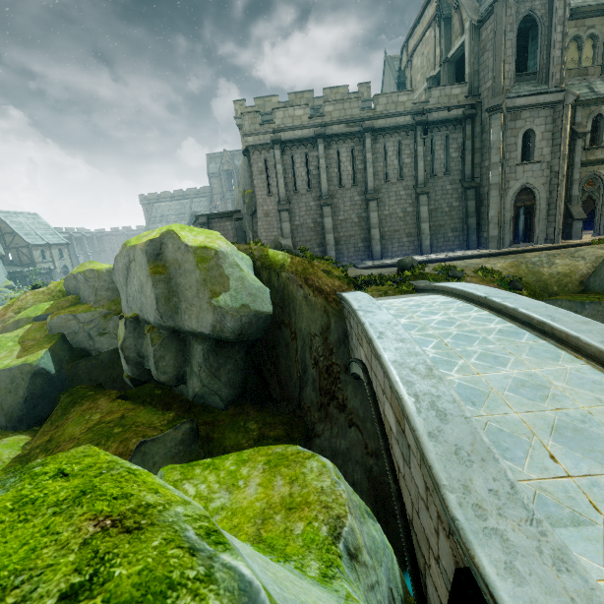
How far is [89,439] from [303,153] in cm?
2022

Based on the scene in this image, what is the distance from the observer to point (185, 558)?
79cm

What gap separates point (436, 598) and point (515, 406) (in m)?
2.65

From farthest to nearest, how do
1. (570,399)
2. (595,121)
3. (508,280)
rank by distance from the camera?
1. (595,121)
2. (508,280)
3. (570,399)

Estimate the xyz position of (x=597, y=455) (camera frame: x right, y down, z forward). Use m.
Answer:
(3.23, 1.68, 3.47)

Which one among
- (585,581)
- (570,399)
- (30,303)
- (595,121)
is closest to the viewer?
(585,581)

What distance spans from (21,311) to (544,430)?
24742 millimetres

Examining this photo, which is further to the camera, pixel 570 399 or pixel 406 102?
pixel 406 102

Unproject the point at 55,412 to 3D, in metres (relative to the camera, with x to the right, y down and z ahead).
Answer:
(-9.93, 4.45, 12.47)

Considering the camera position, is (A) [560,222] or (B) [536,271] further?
(A) [560,222]

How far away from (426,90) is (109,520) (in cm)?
2648

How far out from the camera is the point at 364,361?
26.7 feet

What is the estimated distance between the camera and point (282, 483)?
2812 millimetres

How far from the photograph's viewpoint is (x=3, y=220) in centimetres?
4990

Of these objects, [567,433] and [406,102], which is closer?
[567,433]

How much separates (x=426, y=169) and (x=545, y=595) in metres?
24.0

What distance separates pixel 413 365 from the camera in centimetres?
480

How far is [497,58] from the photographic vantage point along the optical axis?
18.8 metres

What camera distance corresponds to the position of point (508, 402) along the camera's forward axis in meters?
4.31

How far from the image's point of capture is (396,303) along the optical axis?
9555 mm

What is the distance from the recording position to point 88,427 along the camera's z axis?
1077 cm

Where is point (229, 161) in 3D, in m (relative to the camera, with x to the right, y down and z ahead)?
(-15.09, -29.21, 65.69)

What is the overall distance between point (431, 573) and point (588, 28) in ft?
102
